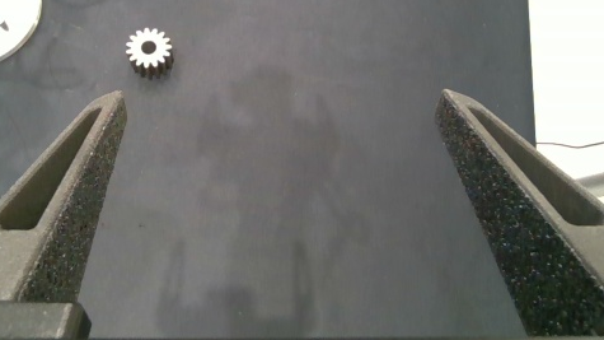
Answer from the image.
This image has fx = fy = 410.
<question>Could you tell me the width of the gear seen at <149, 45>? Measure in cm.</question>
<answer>~4.0 cm.</answer>
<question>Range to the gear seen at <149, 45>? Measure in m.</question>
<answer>~0.396 m.</answer>
